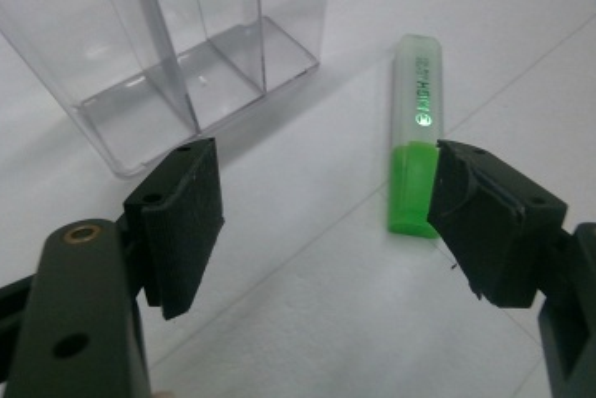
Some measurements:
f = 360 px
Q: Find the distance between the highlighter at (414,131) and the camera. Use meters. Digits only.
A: 0.169
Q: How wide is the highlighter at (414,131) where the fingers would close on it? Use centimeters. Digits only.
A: 2.4
